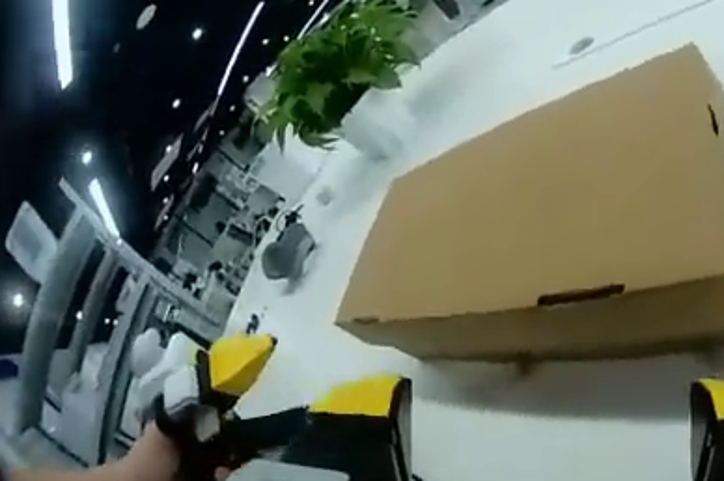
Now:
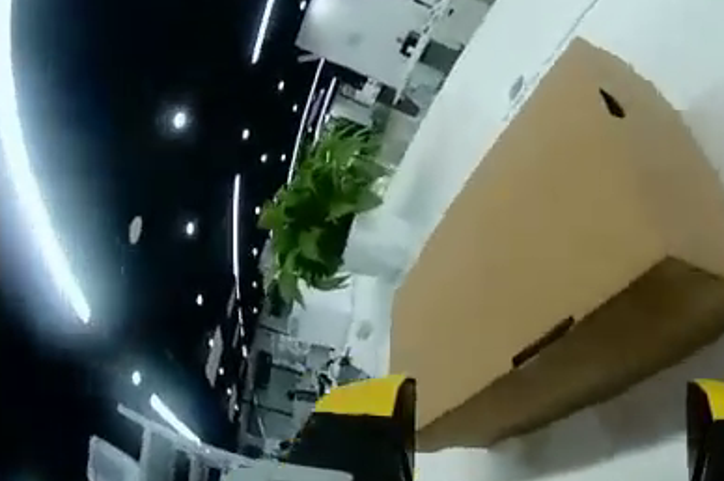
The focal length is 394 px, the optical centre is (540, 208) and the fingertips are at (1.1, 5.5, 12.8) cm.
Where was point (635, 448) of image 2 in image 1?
[573, 417]
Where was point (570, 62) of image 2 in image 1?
[677, 64]
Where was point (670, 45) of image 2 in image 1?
out of view
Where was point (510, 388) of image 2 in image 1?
[498, 320]
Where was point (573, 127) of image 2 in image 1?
[661, 120]
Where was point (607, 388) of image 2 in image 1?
[566, 354]
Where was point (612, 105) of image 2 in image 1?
[713, 120]
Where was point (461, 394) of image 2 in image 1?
[453, 308]
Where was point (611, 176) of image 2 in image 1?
[691, 184]
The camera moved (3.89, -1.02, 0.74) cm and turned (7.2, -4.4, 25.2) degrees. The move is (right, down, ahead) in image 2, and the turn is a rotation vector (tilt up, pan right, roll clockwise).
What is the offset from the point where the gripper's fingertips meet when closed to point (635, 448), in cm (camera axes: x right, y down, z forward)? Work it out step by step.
Match in image 1: (573, 417)
Lens distortion: large, but it mostly cancels out here
Without the rotation = (573, 417) rotated by (-7.2, 4.4, -25.2) degrees = (712, 443)
Disparity in x = 712 − 635 = 77 px
Pixels from centre = 712 − 540 = 172 px
Depth = (focal length × move right − pixels from centre × move ahead) / disparity = (394 × 3.89 − 172 × 0.74) / 77 = (1532.66 − 127.28) / 77 = 1405.38 / 77 = 18.3 cm
Right of the camera ≈ 5.2 cm
Down from the camera ≈ 13.3 cm
From the fingertips = (right, down, depth) − fingertips = (5.2, 13.3, 18.3) − (1.1, 5.5, 12.8) = (4.1, 7.8, 5.5) cm
Between the fingers? no
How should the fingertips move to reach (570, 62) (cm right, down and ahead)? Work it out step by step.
Match in image 1: (677, 64)
Lens distortion: large, but it mostly cancels out here
Without the rotation = (677, 64) rotated by (-7.2, 4.4, -25.2) degrees = (641, 65)
Disparity in x = 641 − 570 = 71 px
Pixels from centre = 641 − 540 = 101 px
Depth = (focal length × move right − pixels from centre × move ahead) / disparity = (394 × 3.89 − 101 × 0.74) / 71 = (1532.66 − 74.74) / 71 = 1457.92 / 71 = 20.5 cm
Right of the camera ≈ 1.6 cm
Down from the camera ≈ -8.0 cm
From the fingertips = (right, down, depth) − fingertips = (1.6, -8.0, 20.5) − (1.1, 5.5, 12.8) = (0.5, -13.5, 7.7) cm
Between the fingers? no
